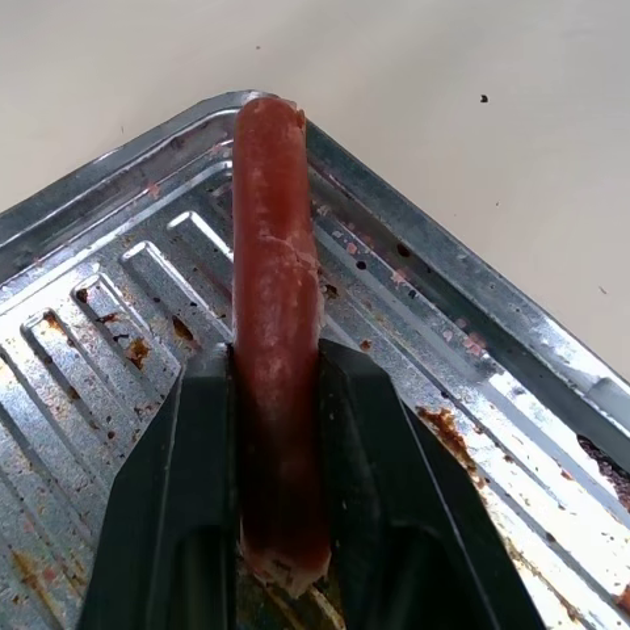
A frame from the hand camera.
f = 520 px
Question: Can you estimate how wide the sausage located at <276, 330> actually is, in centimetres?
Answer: That'd be about 1.4 cm.

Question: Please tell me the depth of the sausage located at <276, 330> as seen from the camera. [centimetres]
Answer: 8.7 cm or so.

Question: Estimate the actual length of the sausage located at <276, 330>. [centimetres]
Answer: Estimated 9.4 cm.

